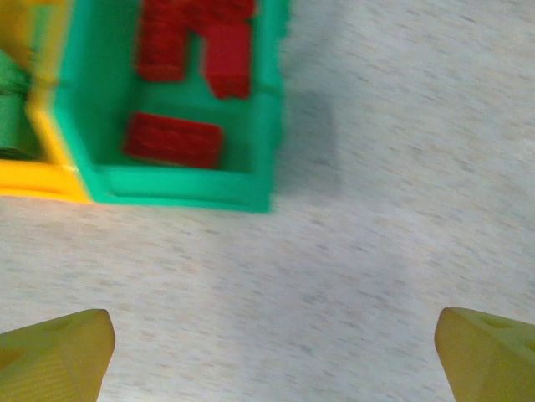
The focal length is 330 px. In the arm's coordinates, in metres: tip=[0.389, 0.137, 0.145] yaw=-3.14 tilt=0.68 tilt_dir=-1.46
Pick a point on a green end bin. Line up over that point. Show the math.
Green end bin: pixel (101, 90)
Going straight down, the gripper lands at: (289, 298)
Error right in the picture ≈ -0.115 m
Error up in the picture ≈ 0.129 m
Picture right, in the arm's axes = (cos(yaw), sin(yaw)) = (cos(-3.14), sin(-3.14)) = (-1.000, -0.002)
Picture up, in the arm's axes = (-sin(yaw), cos(yaw)) = (0.002, -1.000)
Move = error right * picture right + error up * picture up = -0.115 * (-1.000, -0.002) + 0.129 * (0.002, -1.000) = (0.115, -0.129) m
New position = tip + move = (0.389, 0.137) + (0.115, -0.129) = (0.504, 0.008) m
Length of the move = sqrt(0.115^2 + (-0.129)^2) = 0.173 m
Already lined up (within 0.02 m)? 0.173 >= 0.02, so no
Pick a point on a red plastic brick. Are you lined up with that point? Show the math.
Red plastic brick: pixel (159, 138)
Going straight down, the gripper lands at: (289, 298)
Error right in the picture ≈ -0.087 m
Error up in the picture ≈ 0.106 m
Picture right, in the arm's axes = (cos(yaw), sin(yaw)) = (cos(-3.14), sin(-3.14)) = (-1.000, -0.002)
Picture up, in the arm's axes = (-sin(yaw), cos(yaw)) = (0.002, -1.000)
Move = error right * picture right + error up * picture up = -0.087 * (-1.000, -0.002) + 0.106 * (0.002, -1.000) = (0.087, -0.106) m
New position = tip + move = (0.389, 0.137) + (0.087, -0.106) = (0.476, 0.031) m
Length of the move = sqrt(0.087^2 + (-0.106)^2) = 0.137 m
Lined up (within 0.02 m)? 0.137 >= 0.02, so no
